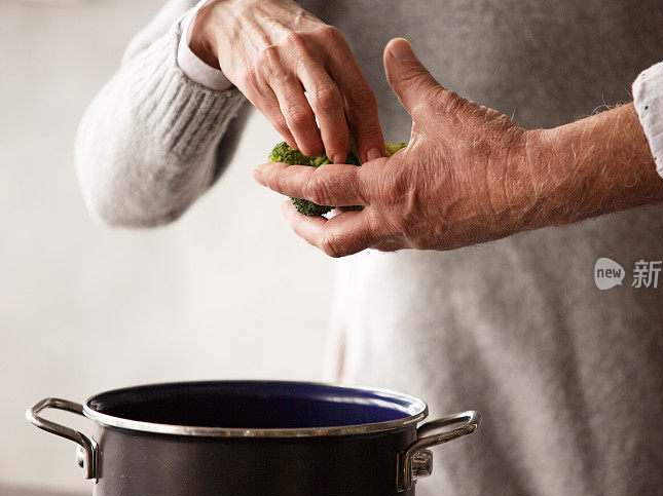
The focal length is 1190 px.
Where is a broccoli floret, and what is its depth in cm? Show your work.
Pixel: (316, 162)
Edge pixels: (269, 162), (404, 147)
Apparent size = sqrt((404 - 269)^2 + (162 - 147)^2) = 136 px
True size: about 10.2 cm
Distance = focal length * true size / apparent size = 1190 * 10.2 / 136 = 89.2 cm
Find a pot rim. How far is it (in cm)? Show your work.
Pixel: (259, 432)
Edge pixels: (86, 414), (426, 414)
Apparent size = 426 - 86 = 340 px
True size: about 19.6 cm
Distance = focal length * true size / apparent size = 1190 * 19.6 / 340 = 68.6 cm
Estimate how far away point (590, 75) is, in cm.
114.0
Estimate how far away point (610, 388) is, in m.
1.157
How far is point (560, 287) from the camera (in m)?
1.164
